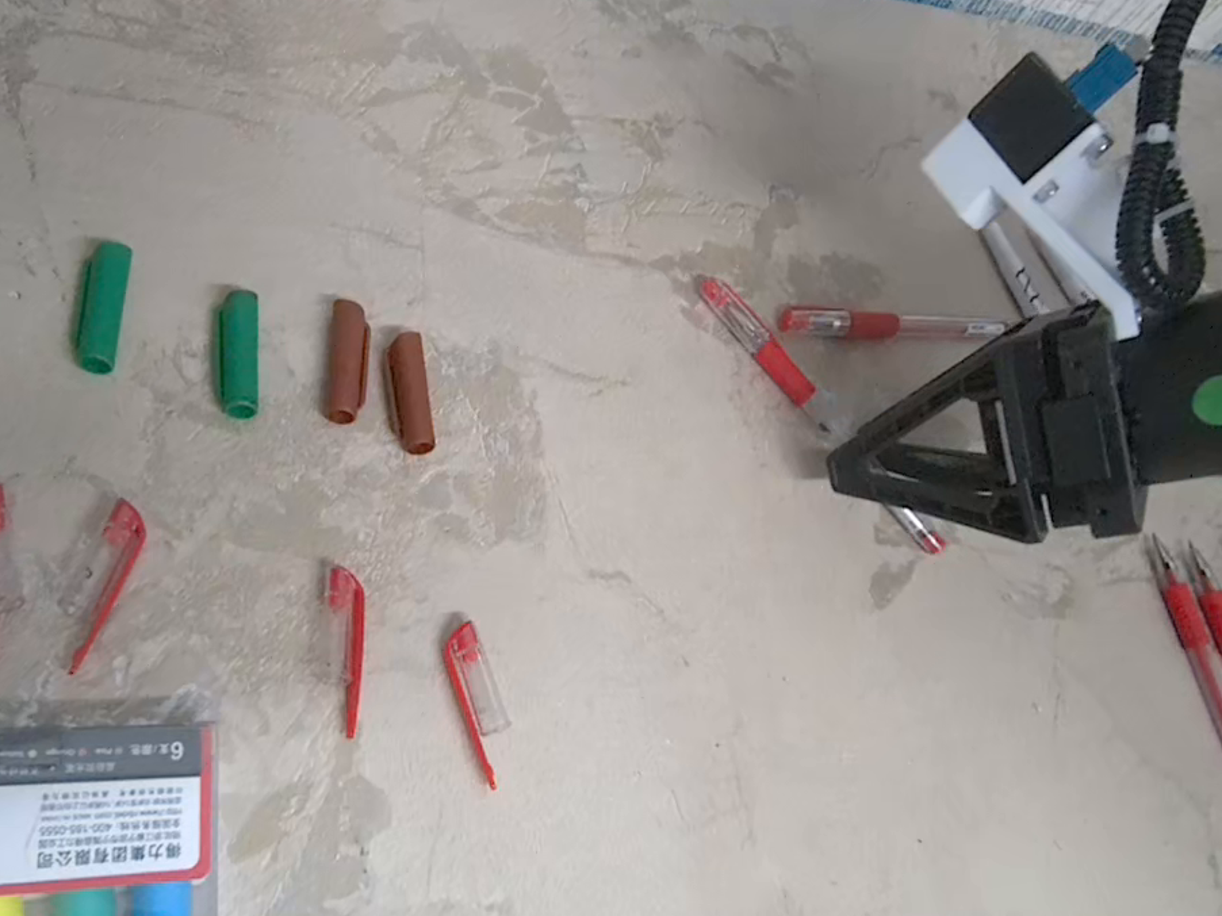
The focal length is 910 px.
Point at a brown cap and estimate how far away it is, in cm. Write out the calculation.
Position in the image: (408, 374)
Endpoints: (401, 333), (417, 455)
Size in the image = sqrt((417 - 401)^2 + (455 - 333)^2) = 123 px
Physical size ≈ 4.4 cm
Depth = focal length * physical size / size in the image = 910 * 4.4 / 123 = 32.6 cm
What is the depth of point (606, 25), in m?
0.438
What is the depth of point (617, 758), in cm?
31.0
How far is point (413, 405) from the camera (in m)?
0.321
